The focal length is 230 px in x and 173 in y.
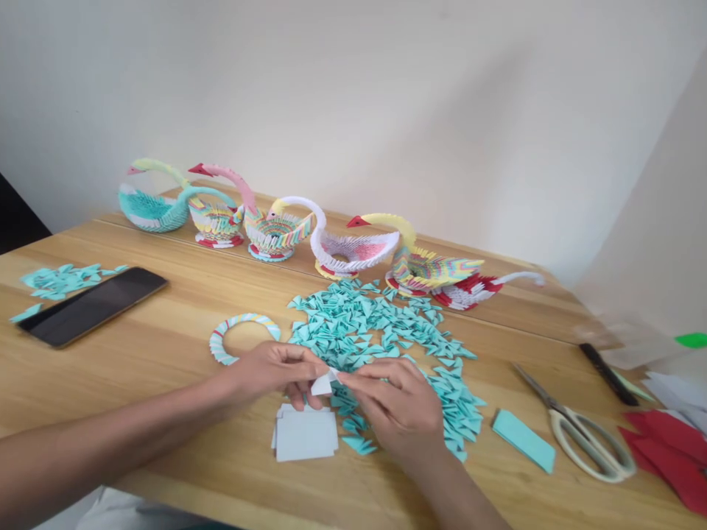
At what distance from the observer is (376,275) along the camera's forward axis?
0.537 meters

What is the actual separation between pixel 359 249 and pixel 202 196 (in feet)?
1.200

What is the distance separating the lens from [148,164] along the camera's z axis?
350mm

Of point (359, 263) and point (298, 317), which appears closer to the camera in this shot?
point (298, 317)

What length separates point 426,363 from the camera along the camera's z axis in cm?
39.8

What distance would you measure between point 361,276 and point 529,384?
34.6 cm

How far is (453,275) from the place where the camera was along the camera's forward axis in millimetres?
487

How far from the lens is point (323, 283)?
462 millimetres

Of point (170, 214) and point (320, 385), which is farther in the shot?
point (170, 214)

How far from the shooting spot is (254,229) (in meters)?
0.408

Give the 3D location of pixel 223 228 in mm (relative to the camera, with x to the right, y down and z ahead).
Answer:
(-256, -97, 415)

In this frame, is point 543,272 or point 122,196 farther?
point 543,272

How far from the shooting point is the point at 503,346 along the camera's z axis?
0.495 metres

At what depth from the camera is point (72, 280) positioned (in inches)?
10.89

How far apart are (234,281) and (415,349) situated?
34.9 centimetres

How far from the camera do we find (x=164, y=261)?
37.6cm

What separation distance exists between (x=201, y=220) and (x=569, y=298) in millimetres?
933

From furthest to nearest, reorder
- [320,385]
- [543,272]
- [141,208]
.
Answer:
[543,272] > [141,208] > [320,385]

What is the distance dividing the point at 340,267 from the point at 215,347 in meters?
0.266

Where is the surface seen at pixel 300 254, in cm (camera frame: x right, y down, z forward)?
(-12.2, -3.3, 51.2)

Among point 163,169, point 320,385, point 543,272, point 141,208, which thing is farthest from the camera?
point 543,272

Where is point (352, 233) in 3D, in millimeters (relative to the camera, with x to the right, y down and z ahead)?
(-8, -123, 685)

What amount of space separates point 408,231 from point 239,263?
0.330 metres
